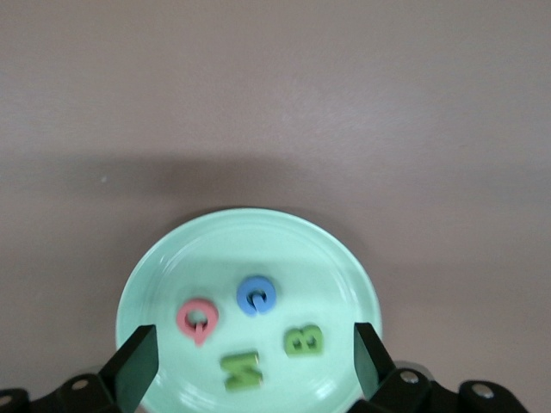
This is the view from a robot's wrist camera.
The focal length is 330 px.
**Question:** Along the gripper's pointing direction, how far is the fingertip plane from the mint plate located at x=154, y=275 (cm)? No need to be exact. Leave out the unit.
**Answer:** 9

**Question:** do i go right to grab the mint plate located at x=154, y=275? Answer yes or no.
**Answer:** No

